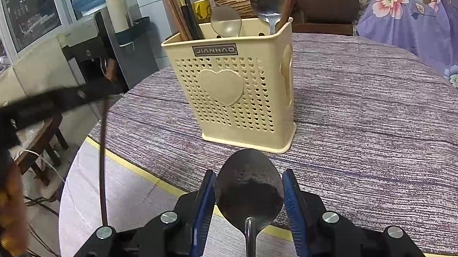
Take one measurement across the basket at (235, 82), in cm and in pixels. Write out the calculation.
Real span ~ 13.4 cm
Edge pixels: (183, 89), (292, 84)
Apparent span = sqrt((292 - 183)**2 + (89 - 84)**2) = 109 px
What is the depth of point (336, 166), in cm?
24.7
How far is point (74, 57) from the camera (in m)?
0.85
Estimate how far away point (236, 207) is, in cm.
10.9
